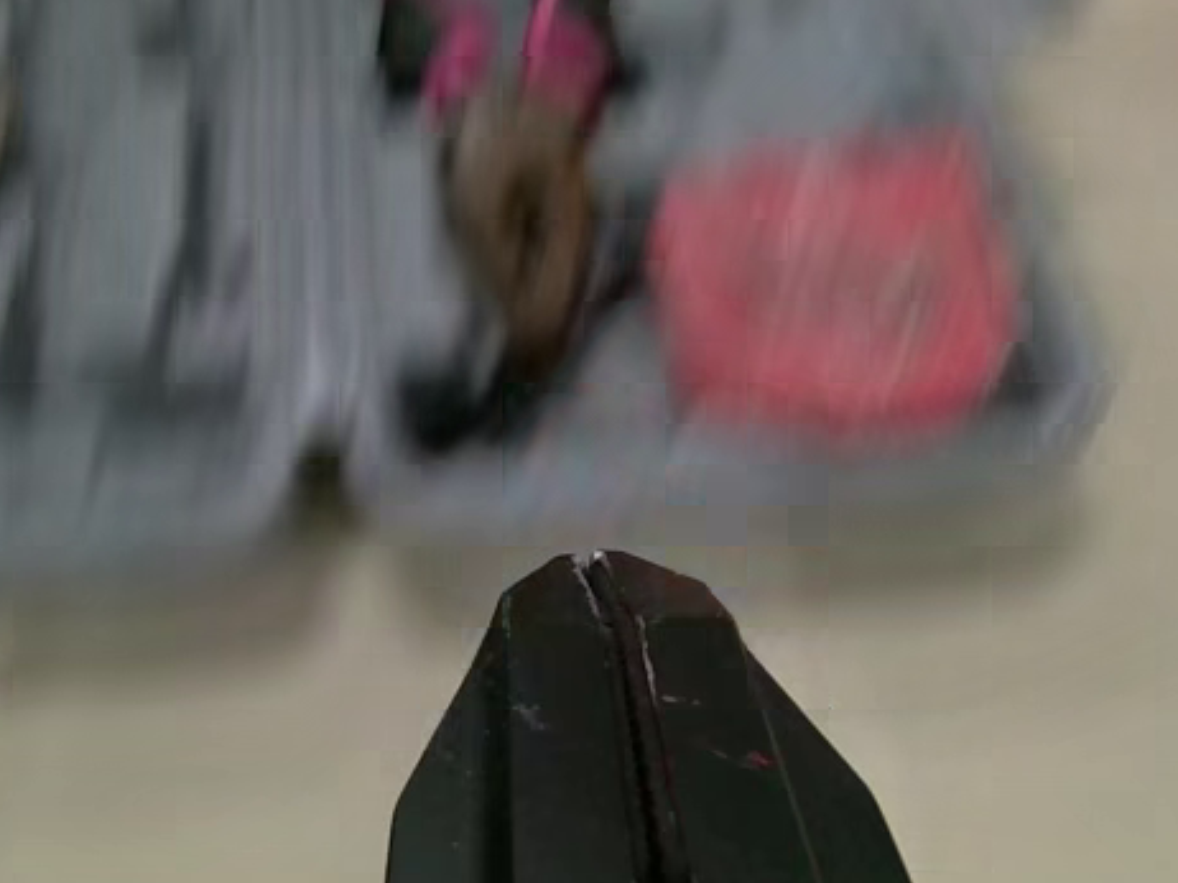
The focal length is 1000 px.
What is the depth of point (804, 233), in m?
0.169
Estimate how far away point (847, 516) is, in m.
0.169
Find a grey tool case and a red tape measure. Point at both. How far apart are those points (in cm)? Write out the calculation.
Grey tool case: pixel (210, 274), depth ≈ 17.5 cm
Red tape measure: pixel (835, 281), depth ≈ 16.4 cm
Offset across the image ≈ 10.7 cm
Depth offset = 17.5 − 16.4 = 1.1 cm
Total distance = √(offset across the image² + depth offset²) = √(10.7² + 1.1²) = 10.8 cm
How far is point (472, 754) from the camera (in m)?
0.068
